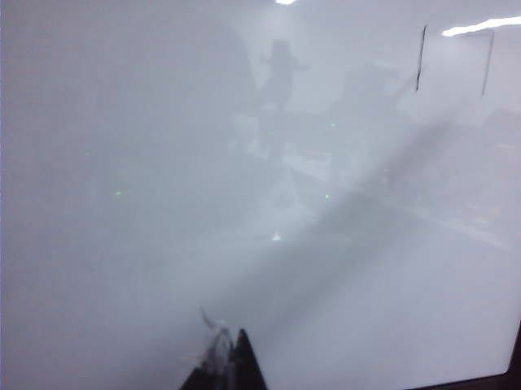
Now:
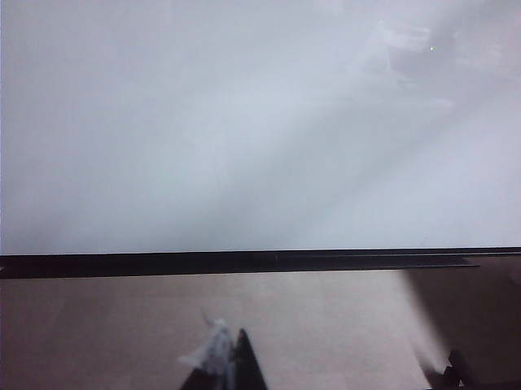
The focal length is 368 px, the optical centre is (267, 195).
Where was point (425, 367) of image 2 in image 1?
out of view
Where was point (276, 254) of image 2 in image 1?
out of view
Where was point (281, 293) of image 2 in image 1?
out of view
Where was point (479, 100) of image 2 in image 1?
[348, 278]
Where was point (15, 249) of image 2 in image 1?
out of view
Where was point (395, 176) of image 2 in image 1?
[291, 344]
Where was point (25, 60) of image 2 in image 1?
out of view
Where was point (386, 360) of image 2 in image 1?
out of view
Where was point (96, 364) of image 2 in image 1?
out of view
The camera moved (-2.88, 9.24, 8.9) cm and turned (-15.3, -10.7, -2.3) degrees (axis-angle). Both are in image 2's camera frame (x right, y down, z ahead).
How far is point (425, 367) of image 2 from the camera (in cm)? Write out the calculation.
Match in image 1: out of view, so can't triangulate
Depth by eye ≈ 119.7 cm
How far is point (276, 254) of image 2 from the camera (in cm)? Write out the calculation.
Match in image 1: out of view, so can't triangulate
Depth by eye ≈ 48.7 cm
